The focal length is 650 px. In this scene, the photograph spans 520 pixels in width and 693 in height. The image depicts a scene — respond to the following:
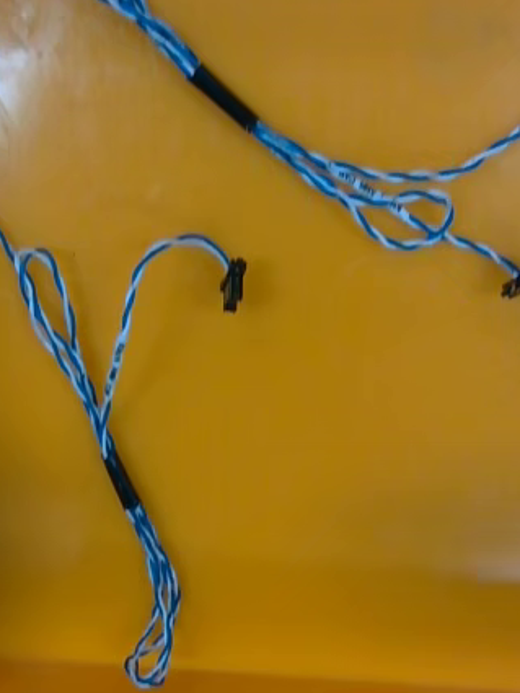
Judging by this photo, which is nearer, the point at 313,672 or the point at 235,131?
the point at 235,131

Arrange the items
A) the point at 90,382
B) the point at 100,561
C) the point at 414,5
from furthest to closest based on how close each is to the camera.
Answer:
the point at 100,561
the point at 90,382
the point at 414,5

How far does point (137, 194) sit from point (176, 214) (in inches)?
0.45

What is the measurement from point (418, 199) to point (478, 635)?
0.14 meters

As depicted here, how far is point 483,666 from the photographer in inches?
8.53

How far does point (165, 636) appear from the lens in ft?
0.68

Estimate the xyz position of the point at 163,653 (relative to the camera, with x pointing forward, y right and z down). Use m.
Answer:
(0.207, -0.032, 0.103)

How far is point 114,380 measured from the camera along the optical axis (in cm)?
18.4

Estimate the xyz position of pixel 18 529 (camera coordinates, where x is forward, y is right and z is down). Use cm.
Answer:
(20.2, -7.9, 6.0)

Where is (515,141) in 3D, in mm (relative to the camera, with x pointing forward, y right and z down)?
(171, 65, -52)

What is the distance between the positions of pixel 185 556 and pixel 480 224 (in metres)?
0.13

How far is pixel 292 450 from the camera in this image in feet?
0.64

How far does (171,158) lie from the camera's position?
172mm

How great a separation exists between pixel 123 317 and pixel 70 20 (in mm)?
75

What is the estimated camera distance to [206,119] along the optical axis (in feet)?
0.56

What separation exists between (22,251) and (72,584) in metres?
0.11

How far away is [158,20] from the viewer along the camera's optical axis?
0.528 ft

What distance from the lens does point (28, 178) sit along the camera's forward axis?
0.567 ft

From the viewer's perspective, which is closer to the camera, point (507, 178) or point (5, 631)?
point (507, 178)

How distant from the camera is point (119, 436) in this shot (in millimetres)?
192

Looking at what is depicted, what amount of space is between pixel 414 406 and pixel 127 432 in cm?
8.6

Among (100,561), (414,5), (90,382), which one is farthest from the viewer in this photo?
(100,561)

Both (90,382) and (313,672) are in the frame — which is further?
(313,672)
